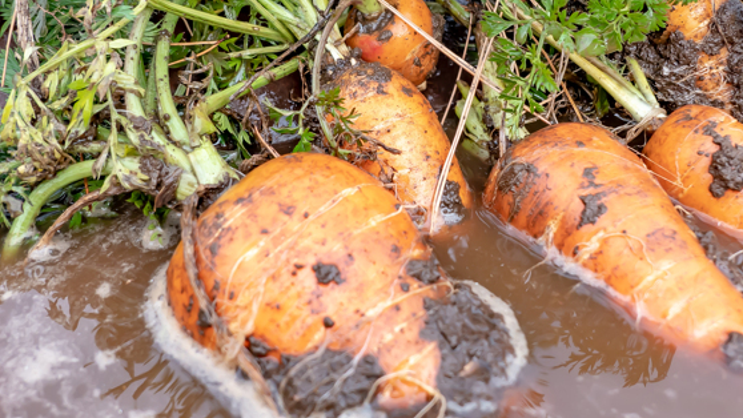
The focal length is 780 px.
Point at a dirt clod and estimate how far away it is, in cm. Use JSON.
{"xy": [468, 345], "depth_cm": 28.6}
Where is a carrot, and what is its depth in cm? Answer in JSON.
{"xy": [623, 238], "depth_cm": 32.6}
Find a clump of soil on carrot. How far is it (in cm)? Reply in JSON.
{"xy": [691, 57], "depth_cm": 38.7}
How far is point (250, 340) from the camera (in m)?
0.285
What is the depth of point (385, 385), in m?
0.278
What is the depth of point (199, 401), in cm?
27.5
